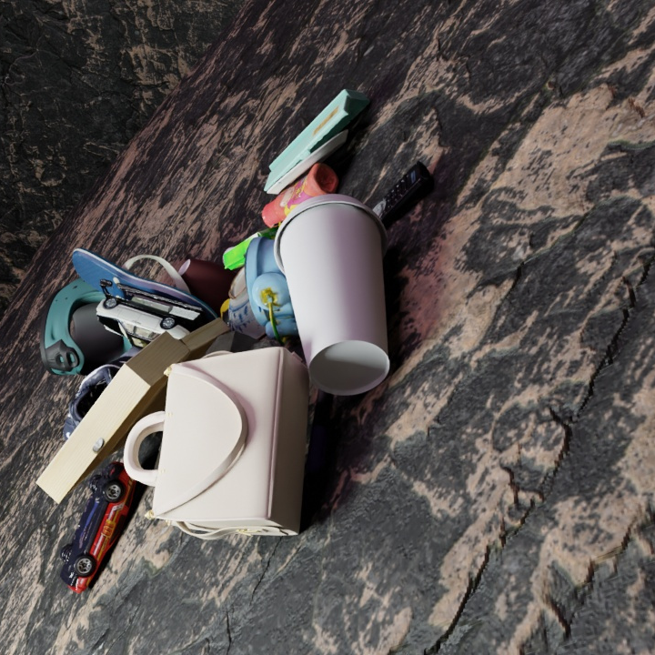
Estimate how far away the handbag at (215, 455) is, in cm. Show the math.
Edges: (215, 353), (215, 539)
Physical span parallel to the image plane ≈ 19.3 cm
Span in the image = 539 − 353 = 186 px
Focal length ≈ 830 px
Depth = focal length × physical span ÷ span in the image = 830 × 19.3 ÷ 186 = 86.1 cm
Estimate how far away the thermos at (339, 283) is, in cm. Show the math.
Edges: (329, 194), (335, 395)
Physical span parallel to the image plane ≈ 22.0 cm
Span in the image = √((335 − 329)² + (395 − 194)²) = 201 px
Depth = focal length × physical span ÷ span in the image = 830 × 22.0 ÷ 201 = 90.8 cm
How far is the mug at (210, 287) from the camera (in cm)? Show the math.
Edges: (178, 270), (228, 297)
Physical span parallel to the image plane ≈ 9.4 cm
Span in the image = √((228 − 178)² + (297 − 270)²) = 57 px
Depth = focal length × physical span ÷ span in the image = 830 × 9.4 ÷ 57 = 136.9 cm
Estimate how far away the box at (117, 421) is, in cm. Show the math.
Edges: (212, 321), (58, 503)
Physical span parallel to the image plane ≈ 33.5 cm
Span in the image = √((212 − 58)² + (503 − 321)²) = 238 px
Depth = focal length × physical span ÷ span in the image = 830 × 33.5 ÷ 238 = 116.8 cm
